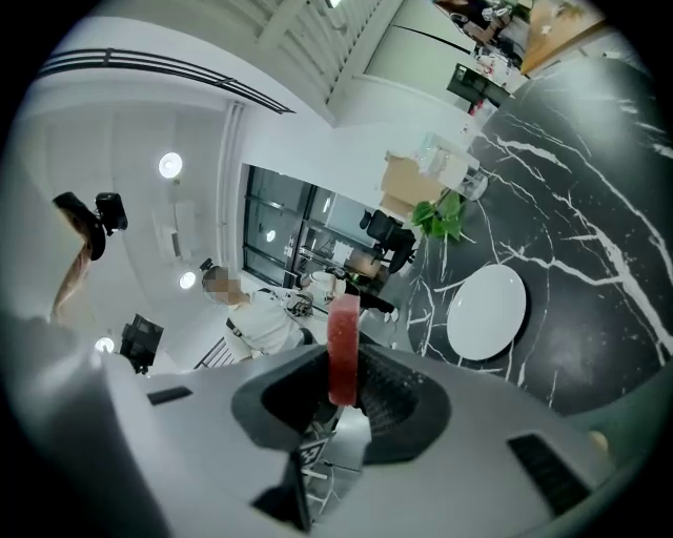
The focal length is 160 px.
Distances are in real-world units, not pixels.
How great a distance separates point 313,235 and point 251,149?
2.647 metres

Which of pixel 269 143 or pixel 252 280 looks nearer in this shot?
pixel 269 143

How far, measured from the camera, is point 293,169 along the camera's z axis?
3055mm

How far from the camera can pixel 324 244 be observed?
12.793 ft

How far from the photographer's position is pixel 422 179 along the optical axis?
93.50 inches

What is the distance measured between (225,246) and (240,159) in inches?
98.19

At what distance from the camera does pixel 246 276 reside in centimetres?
496.2

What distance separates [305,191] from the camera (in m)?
3.400

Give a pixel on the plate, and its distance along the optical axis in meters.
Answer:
(487, 311), 0.189 meters

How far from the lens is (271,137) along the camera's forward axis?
9.132 ft

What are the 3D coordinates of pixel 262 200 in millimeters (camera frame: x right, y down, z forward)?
(-2088, -1794, 3815)

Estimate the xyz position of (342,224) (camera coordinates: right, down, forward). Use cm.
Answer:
(3.5, -99.7, 361.0)

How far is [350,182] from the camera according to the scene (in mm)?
2911

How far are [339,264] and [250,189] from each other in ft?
10.456

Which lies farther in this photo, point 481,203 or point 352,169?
point 352,169

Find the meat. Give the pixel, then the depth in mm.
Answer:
(342, 348), 89 mm

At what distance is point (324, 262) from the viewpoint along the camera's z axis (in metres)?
4.086

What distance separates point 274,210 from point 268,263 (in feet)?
5.371

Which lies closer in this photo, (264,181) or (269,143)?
(269,143)
